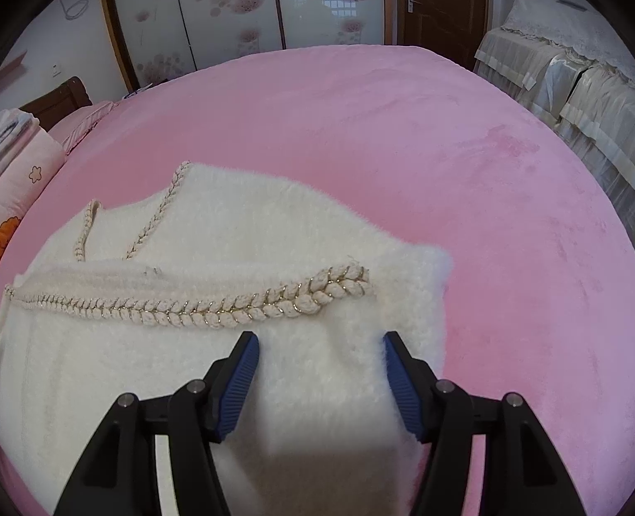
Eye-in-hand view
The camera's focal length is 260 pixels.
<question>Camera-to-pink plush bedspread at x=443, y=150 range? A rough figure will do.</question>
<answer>About 23 centimetres</answer>
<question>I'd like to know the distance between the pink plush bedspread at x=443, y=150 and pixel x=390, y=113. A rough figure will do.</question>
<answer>About 11 centimetres</answer>
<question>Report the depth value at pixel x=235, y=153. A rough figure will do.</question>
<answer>About 27 centimetres</answer>
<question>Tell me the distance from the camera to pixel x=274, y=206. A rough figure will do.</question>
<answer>About 18 centimetres</answer>
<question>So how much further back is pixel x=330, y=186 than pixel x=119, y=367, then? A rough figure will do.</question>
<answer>About 9 centimetres</answer>
